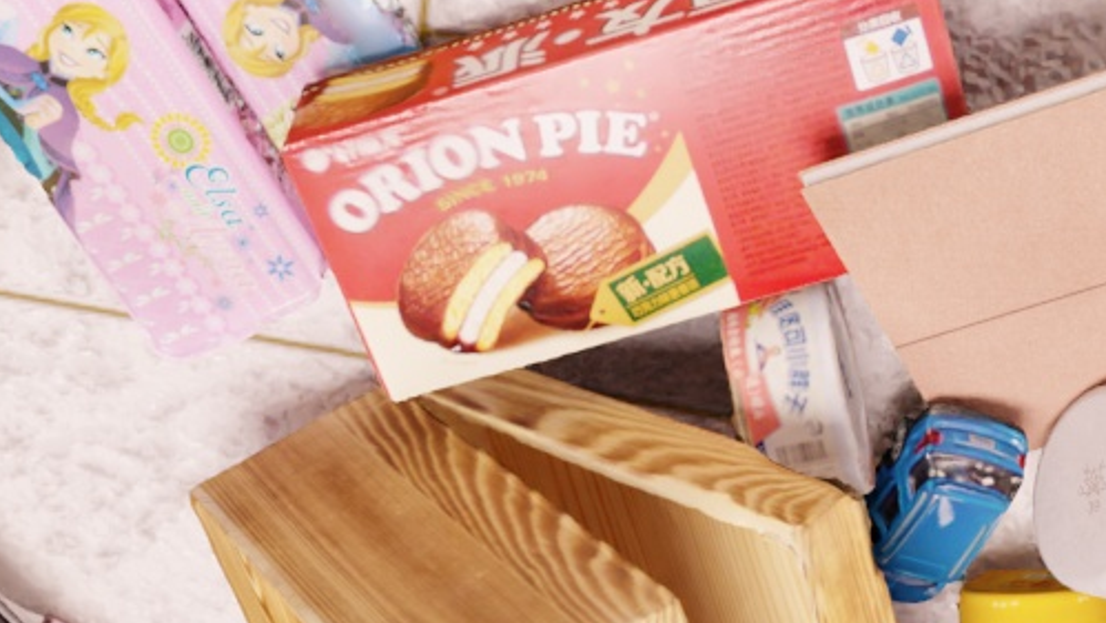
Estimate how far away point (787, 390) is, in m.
0.756
